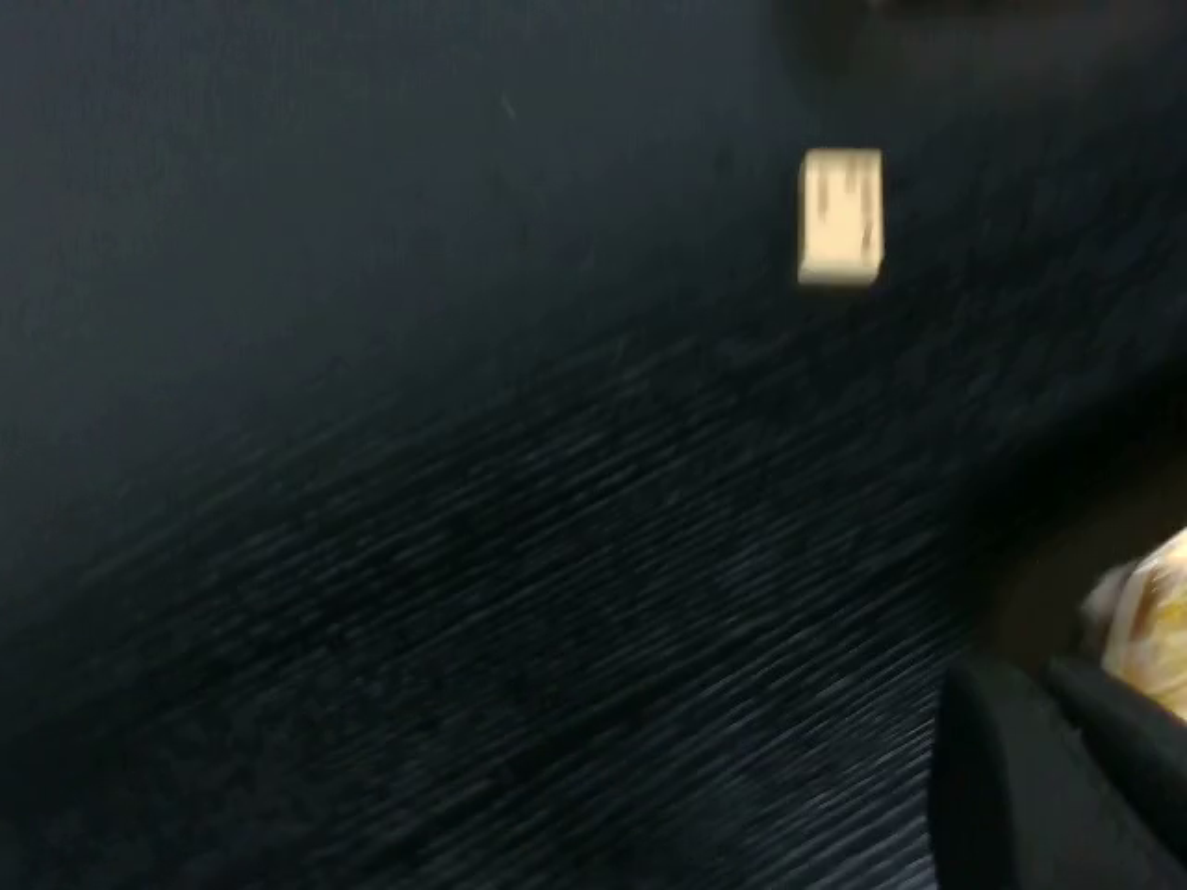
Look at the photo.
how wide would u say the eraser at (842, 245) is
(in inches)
1.0 in

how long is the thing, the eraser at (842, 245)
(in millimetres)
43 mm

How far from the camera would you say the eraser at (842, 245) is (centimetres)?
34.3 cm

